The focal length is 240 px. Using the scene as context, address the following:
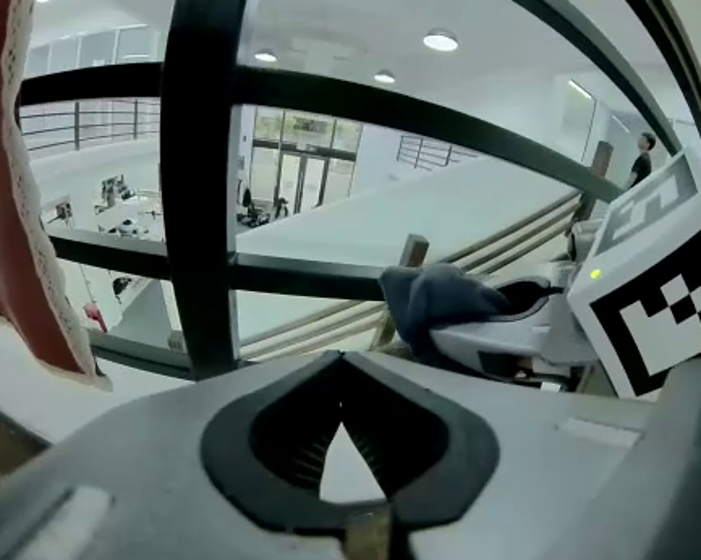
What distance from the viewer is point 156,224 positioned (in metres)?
4.134

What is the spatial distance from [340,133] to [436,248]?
640.8cm

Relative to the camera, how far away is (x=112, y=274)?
2985 millimetres

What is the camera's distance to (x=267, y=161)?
6.713m

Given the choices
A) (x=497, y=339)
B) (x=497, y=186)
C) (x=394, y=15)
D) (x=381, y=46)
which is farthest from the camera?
(x=381, y=46)

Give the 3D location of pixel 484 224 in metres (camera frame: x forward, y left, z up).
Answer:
(1.938, -1.167, 0.446)

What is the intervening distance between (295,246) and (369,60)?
6.300 m

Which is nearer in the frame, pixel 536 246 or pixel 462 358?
pixel 462 358

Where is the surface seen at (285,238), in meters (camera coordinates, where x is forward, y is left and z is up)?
(1.766, 0.484, 0.301)

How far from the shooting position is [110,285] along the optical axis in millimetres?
2855

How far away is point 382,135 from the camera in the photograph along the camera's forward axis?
676.1cm

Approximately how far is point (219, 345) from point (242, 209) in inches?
304.77

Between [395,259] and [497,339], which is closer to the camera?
[497,339]

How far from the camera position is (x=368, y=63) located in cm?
487.6

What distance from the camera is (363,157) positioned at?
7.094 metres

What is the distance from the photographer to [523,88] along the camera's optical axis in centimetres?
253.9

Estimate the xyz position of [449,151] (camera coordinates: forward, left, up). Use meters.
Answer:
(4.498, -2.131, 2.633)

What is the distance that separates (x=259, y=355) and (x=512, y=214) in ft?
8.890

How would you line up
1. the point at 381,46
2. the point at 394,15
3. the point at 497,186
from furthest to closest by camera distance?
the point at 381,46
the point at 394,15
the point at 497,186

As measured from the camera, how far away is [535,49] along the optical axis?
1.988 meters

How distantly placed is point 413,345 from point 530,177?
239.8 centimetres

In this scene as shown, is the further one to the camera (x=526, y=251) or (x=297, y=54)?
(x=297, y=54)

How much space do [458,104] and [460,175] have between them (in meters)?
3.843
